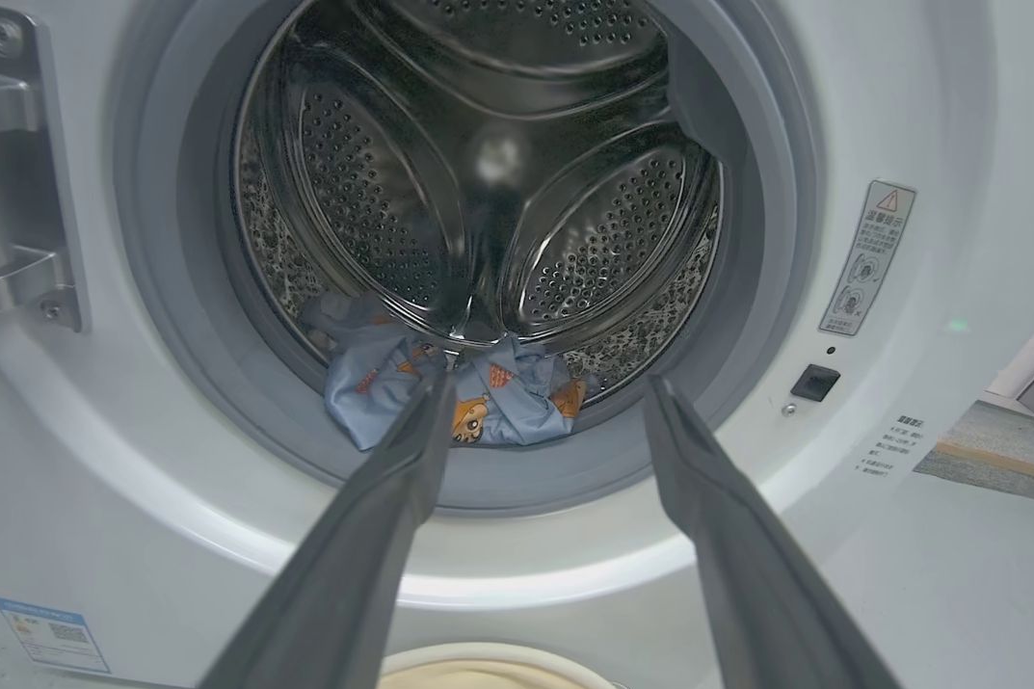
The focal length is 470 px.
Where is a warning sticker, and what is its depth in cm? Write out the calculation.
Pixel: (889, 198)
Endpoints: (842, 334), (895, 185)
Size in pixels = sqrt((895 - 842)**2 + (334 - 185)**2) = 158 px
Real size ~ 8.1 cm
Depth = focal length * real size / size in pixels = 470 * 8.1 / 158 = 24.1 cm
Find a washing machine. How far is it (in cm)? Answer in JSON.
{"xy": [774, 200], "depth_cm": 21.3}
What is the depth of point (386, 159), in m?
0.512
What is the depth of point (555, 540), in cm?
33.4
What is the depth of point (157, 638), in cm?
34.8
